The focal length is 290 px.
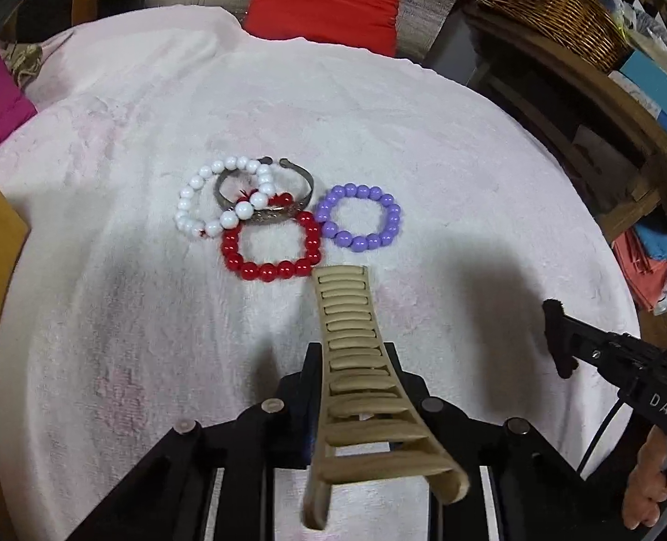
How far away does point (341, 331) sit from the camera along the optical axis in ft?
0.37

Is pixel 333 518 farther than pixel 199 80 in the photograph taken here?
No

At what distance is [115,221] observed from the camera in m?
0.14

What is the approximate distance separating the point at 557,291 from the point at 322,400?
0.25 metres

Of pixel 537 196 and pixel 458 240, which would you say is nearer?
pixel 458 240

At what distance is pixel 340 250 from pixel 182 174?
121 mm

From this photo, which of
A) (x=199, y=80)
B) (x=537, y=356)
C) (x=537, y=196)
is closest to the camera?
(x=537, y=356)

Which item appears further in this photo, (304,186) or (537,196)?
(537,196)

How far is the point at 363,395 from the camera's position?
79mm

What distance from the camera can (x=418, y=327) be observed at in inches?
5.91

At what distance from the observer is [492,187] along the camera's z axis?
259mm

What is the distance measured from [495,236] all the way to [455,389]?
0.461ft

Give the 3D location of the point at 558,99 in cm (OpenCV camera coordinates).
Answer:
(72.2, -57.1, 59.1)

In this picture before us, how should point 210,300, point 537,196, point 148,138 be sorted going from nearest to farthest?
1. point 210,300
2. point 148,138
3. point 537,196

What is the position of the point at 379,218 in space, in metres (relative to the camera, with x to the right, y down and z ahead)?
(0.030, -0.035, 0.185)

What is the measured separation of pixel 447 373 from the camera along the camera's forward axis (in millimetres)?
139

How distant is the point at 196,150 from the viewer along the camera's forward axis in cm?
18.2

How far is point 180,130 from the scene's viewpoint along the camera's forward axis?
0.628 feet

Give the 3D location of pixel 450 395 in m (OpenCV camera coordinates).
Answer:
(0.062, 0.066, 0.133)

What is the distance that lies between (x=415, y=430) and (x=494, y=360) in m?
0.12

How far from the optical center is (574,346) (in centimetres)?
11.1

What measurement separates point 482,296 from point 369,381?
127 millimetres

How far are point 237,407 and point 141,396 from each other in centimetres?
4.7
